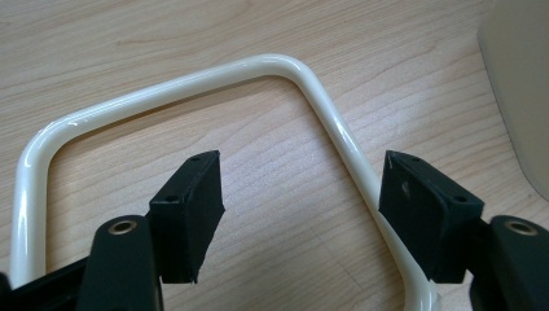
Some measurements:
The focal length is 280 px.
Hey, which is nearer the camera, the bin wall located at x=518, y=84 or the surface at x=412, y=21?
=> The bin wall located at x=518, y=84 is closer.
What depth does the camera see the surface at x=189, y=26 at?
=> Roughly 196 millimeters.
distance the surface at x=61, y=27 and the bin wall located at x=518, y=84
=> I'd say 301 millimeters.
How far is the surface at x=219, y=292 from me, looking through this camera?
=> Roughly 122 millimeters from the viewpoint.
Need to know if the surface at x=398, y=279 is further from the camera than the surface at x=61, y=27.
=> No.
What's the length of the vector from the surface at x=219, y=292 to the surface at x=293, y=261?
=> 35 millimeters or so.
